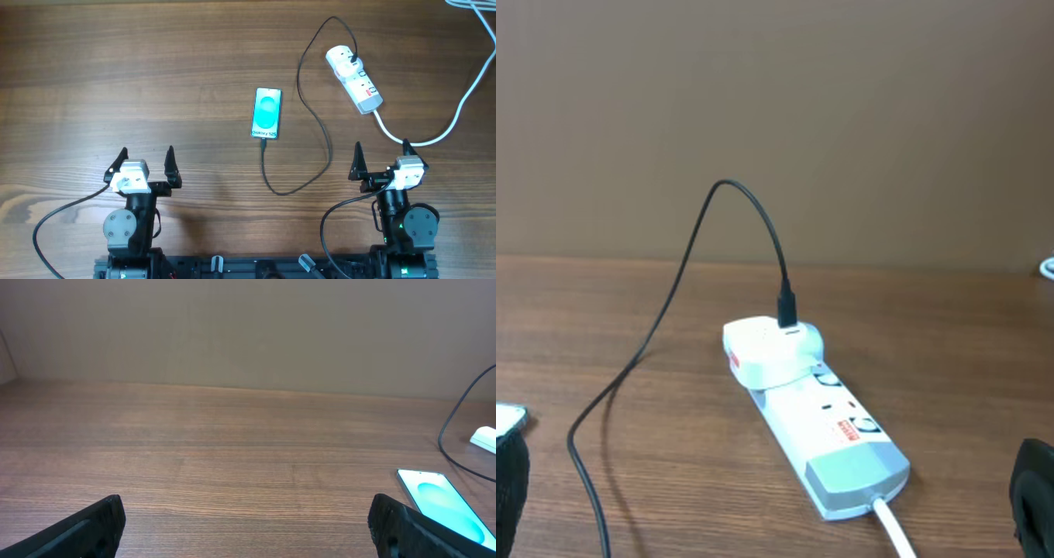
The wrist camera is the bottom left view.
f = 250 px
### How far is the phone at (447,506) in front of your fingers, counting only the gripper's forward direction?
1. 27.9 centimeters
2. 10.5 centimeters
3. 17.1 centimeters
3

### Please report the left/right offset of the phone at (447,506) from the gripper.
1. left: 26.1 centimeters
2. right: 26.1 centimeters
2

